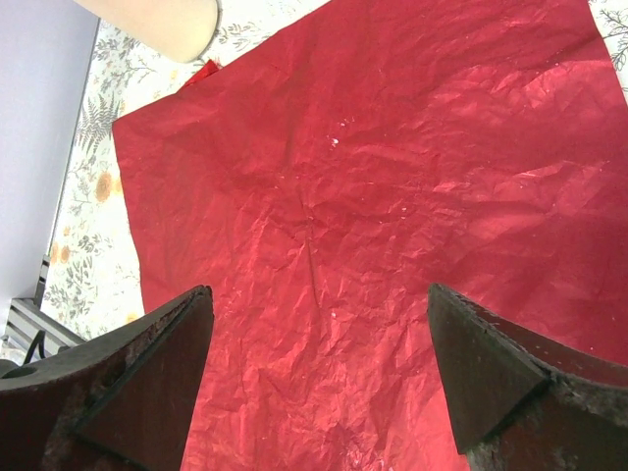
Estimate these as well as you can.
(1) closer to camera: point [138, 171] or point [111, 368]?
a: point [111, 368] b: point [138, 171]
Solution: a: point [111, 368]
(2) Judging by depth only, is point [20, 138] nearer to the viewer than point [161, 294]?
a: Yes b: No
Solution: b: No
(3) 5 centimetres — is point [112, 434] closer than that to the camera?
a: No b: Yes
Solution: a: No
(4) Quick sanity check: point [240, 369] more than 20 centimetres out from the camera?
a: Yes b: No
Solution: a: Yes
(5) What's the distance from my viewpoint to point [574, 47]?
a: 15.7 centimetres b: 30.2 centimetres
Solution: b: 30.2 centimetres
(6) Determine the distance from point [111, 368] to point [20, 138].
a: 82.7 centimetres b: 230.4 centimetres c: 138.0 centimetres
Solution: a: 82.7 centimetres
